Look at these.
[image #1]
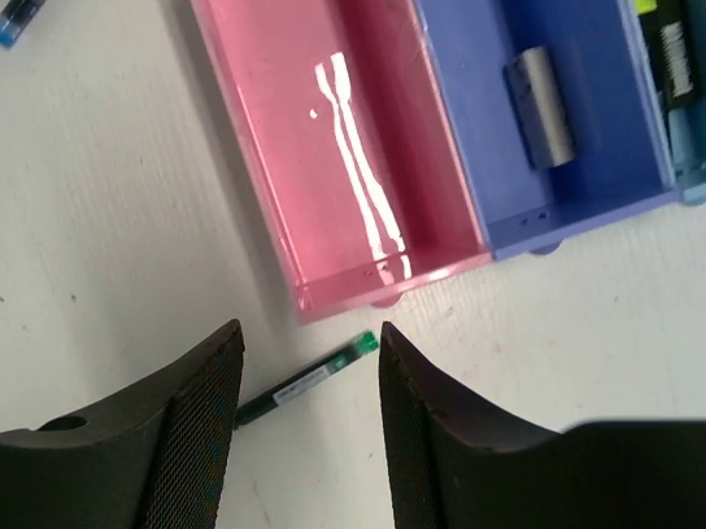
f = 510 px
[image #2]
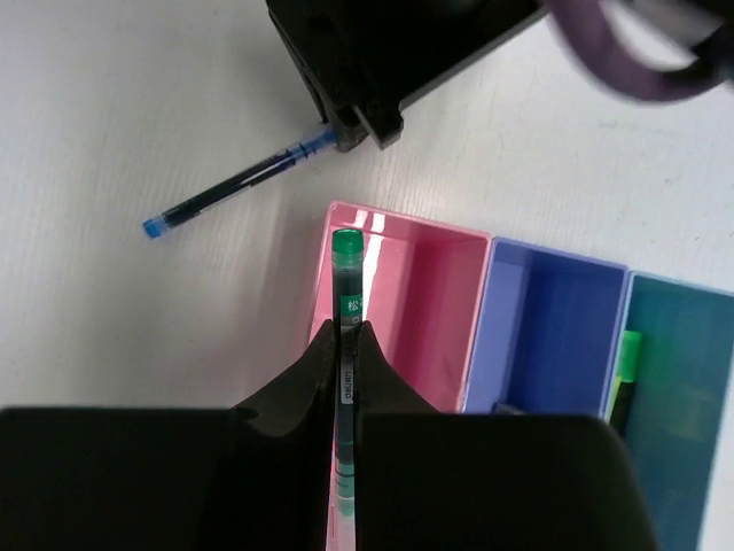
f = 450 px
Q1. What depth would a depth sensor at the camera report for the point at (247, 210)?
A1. 24.4 cm

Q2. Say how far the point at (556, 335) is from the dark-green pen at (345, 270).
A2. 17.8 cm

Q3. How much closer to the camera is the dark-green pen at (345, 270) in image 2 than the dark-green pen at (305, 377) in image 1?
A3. 13.2 cm

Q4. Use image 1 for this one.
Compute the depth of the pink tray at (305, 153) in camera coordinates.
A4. 24.8 cm

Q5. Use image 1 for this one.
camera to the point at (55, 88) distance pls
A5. 23.7 cm

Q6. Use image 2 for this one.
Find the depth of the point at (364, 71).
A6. 15.2 cm

